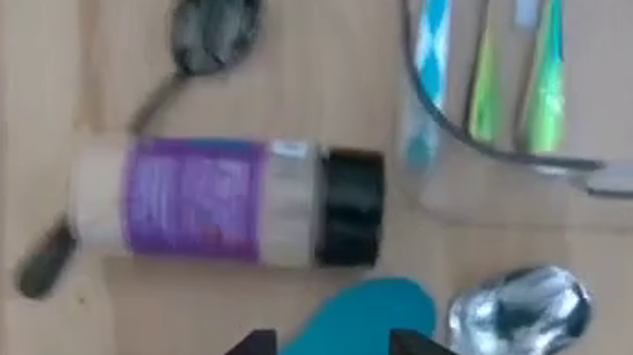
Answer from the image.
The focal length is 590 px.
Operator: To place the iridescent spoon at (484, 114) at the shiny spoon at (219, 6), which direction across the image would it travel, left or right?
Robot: Left
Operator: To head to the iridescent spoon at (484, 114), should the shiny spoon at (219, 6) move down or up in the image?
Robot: Down
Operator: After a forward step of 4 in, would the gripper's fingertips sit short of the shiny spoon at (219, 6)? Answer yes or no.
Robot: Yes
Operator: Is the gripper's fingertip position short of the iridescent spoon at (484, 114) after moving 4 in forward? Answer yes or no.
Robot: Yes
